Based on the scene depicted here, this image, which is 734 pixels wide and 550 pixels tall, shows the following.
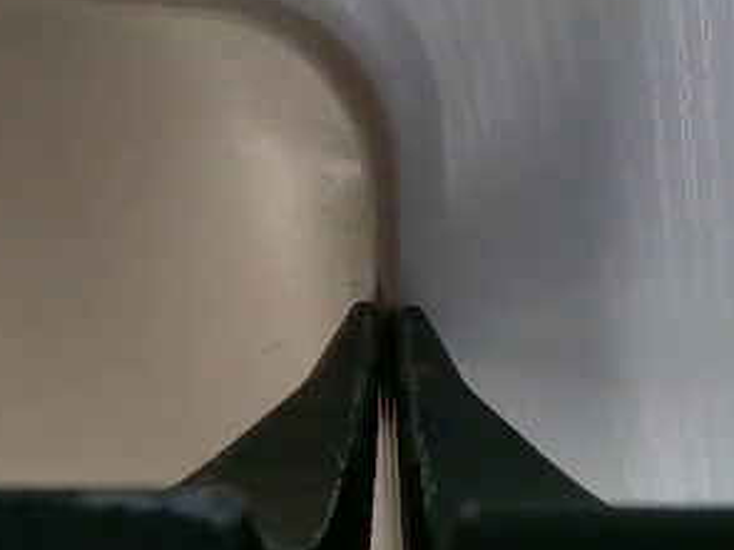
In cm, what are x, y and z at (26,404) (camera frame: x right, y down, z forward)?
(-6.2, 2.3, 18.1)

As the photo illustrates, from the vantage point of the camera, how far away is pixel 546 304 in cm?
14.6

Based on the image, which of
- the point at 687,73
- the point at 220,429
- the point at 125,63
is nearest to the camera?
the point at 687,73

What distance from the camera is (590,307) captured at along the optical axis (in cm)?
14.4

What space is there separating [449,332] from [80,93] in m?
0.07

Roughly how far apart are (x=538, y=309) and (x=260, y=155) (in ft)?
0.16

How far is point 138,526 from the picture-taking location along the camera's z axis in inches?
1.37

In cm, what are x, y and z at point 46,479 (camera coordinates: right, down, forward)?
(-6.1, 3.8, 18.9)

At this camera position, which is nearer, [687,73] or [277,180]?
[687,73]

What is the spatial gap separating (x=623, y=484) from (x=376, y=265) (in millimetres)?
53

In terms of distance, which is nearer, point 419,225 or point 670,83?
point 670,83

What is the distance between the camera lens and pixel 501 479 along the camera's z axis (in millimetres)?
86

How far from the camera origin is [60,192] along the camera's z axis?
15.8cm

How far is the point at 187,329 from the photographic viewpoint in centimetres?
16.4

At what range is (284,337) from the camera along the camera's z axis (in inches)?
6.29

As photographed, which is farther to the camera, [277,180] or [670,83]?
[277,180]

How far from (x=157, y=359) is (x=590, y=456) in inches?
2.91

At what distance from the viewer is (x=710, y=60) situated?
12.3cm

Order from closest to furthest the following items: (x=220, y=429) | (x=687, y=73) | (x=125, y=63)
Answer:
(x=687, y=73) → (x=125, y=63) → (x=220, y=429)

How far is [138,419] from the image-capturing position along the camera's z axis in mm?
176

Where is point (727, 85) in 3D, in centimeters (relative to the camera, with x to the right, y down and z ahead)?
(4.7, -2.5, 12.4)

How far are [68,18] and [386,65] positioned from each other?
4.8cm

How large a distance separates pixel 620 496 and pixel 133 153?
0.310 ft
